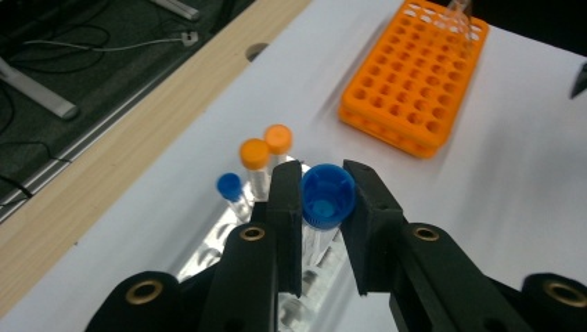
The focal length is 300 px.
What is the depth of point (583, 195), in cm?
34.6
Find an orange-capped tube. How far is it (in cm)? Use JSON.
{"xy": [254, 148], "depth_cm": 20.9}
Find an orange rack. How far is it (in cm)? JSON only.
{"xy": [406, 89], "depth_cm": 36.7}
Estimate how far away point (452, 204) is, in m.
0.335
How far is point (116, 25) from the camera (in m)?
1.461
